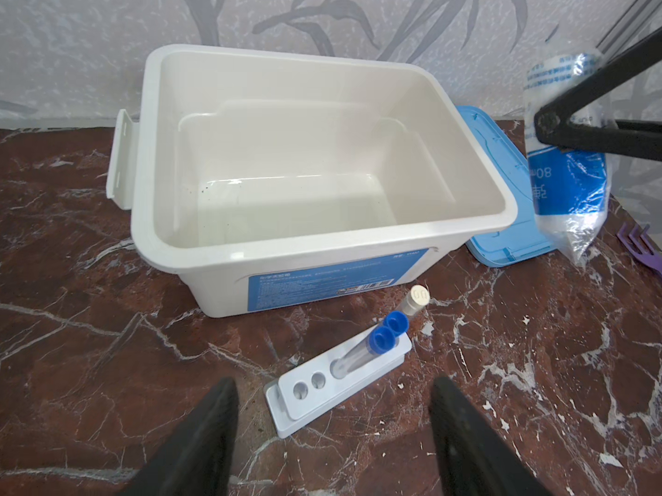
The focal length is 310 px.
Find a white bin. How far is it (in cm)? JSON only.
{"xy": [304, 175], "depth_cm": 48.2}
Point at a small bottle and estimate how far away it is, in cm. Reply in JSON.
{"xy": [378, 341], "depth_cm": 21.4}
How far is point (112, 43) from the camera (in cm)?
41.5
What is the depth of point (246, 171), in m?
0.45
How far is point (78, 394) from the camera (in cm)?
28.4
